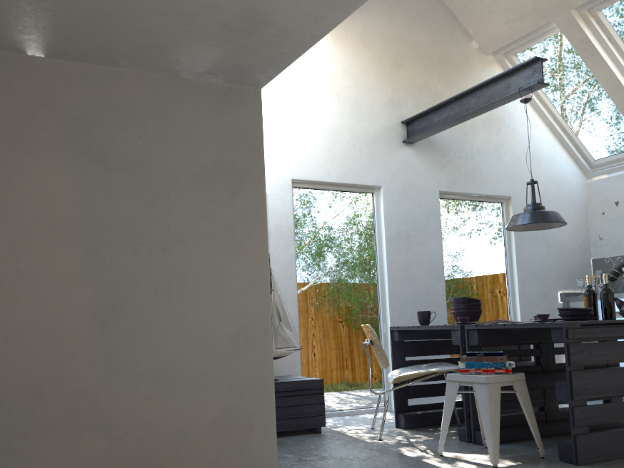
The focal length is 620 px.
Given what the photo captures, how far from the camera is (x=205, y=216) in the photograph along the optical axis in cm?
322

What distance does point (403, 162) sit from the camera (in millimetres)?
6304

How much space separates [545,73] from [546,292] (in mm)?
2331

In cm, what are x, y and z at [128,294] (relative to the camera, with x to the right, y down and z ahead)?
(-90, 29, 295)

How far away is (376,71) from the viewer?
6302 millimetres

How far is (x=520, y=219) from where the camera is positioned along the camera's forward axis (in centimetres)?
491

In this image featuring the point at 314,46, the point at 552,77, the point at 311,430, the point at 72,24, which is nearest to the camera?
the point at 72,24

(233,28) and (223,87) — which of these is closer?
(233,28)

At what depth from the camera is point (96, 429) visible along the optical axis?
277 centimetres

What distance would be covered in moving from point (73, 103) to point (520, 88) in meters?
3.53

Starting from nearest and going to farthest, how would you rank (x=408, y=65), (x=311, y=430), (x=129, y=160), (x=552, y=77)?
1. (x=129, y=160)
2. (x=311, y=430)
3. (x=408, y=65)
4. (x=552, y=77)

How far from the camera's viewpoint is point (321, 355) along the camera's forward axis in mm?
5612

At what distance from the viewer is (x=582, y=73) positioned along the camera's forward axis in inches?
270

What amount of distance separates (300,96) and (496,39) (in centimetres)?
240

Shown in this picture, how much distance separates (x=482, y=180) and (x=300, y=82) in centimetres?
225

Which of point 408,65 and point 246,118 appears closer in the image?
point 246,118

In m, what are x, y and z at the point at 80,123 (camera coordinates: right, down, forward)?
(-1.11, -0.54, 2.96)

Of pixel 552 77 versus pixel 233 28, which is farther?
pixel 552 77

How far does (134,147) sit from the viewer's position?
3081mm

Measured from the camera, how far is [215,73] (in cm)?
325

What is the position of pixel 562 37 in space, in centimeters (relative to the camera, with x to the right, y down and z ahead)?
(247, -193, 669)

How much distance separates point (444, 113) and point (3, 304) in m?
4.40

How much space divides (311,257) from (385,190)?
1.02 meters
